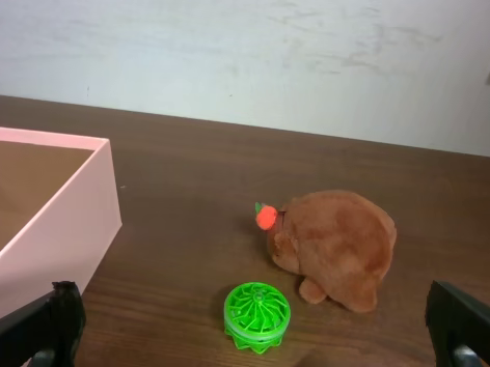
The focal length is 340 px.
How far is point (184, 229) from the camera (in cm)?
36.9
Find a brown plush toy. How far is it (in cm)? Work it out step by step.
Position in the image: (330, 230)
Edge pixels: (311, 302), (332, 191)
Apparent span = √((332 − 311)² + (302 − 191)²) = 113 px
Physical span ≈ 10.0 cm
Depth = focal length × physical span ÷ apparent span = 340 × 10.0 ÷ 113 = 30.1 cm
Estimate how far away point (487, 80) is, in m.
0.563
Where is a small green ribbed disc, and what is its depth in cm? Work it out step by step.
Position in the image: (256, 309)
Edge pixels: (224, 309), (287, 324)
Apparent span = √((287 − 224)² + (324 − 309)²) = 65 px
Physical span ≈ 4.9 cm
Depth = focal length × physical span ÷ apparent span = 340 × 4.9 ÷ 65 = 25.6 cm
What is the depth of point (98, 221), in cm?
30.3
